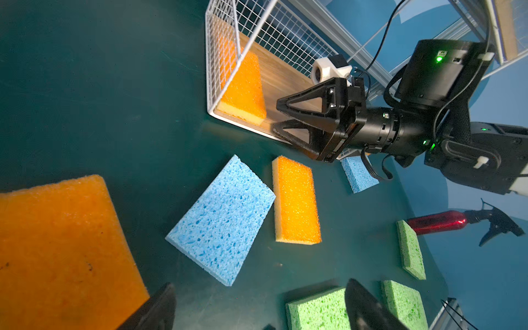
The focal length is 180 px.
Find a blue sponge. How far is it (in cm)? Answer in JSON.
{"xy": [213, 235], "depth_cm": 18.2}
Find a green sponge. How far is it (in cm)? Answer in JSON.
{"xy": [409, 245], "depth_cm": 45.4}
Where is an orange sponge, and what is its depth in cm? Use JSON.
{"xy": [72, 283], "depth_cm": 11.6}
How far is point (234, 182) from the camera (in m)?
0.22
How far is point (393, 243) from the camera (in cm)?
45.0
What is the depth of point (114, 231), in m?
0.14
